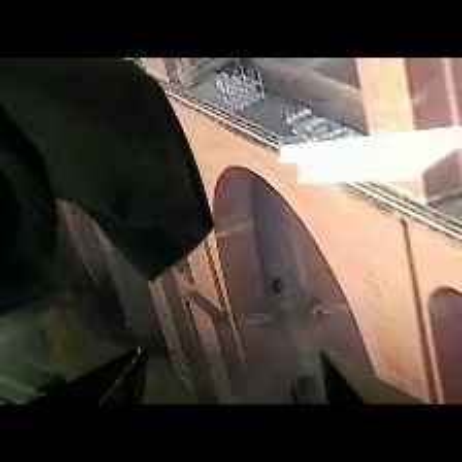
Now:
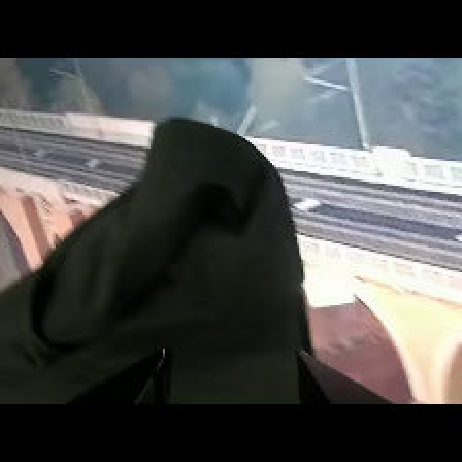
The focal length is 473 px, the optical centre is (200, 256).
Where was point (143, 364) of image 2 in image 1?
on the gripper
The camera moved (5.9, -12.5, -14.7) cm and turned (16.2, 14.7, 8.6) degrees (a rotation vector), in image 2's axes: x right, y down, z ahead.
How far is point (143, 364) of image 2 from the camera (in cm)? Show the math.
Same point in image 1: it moves with the camera, so can't triangulate
Depth by eye: about 17.1 cm
